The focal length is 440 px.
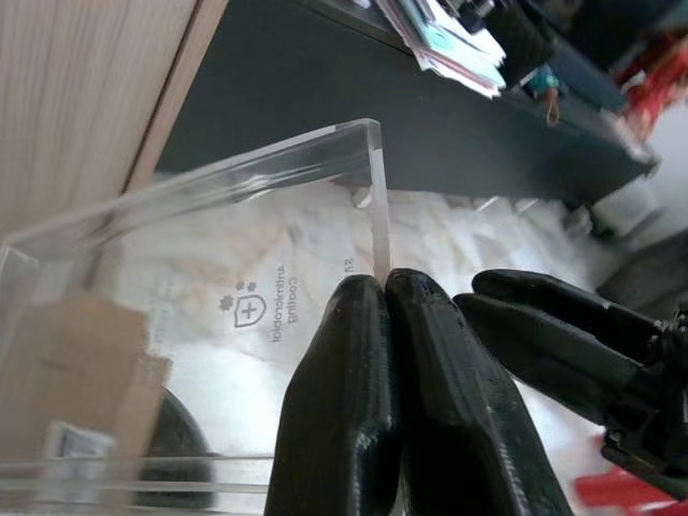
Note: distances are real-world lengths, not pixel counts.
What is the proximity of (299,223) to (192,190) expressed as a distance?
0.057 metres

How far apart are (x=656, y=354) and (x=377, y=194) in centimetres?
11.9

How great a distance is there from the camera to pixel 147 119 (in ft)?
1.162

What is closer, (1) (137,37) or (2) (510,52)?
(1) (137,37)

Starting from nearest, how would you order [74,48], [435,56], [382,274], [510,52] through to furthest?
[382,274]
[74,48]
[435,56]
[510,52]

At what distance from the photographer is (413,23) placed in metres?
0.569

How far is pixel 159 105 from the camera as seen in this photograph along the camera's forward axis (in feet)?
1.122

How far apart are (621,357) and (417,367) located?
0.413 ft

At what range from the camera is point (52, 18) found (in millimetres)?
251

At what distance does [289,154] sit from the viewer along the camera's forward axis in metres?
0.164

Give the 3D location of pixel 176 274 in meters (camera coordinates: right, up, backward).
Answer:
(-0.072, -0.009, -0.184)

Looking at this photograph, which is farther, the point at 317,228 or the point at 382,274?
the point at 317,228

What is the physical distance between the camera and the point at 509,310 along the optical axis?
6.79 inches

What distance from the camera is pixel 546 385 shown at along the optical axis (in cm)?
16.7

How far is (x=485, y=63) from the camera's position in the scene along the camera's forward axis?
71.7cm

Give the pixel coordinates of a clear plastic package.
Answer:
(248, 238)

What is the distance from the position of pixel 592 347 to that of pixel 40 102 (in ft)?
1.166

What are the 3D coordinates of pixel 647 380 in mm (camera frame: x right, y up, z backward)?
(102, -43, -147)
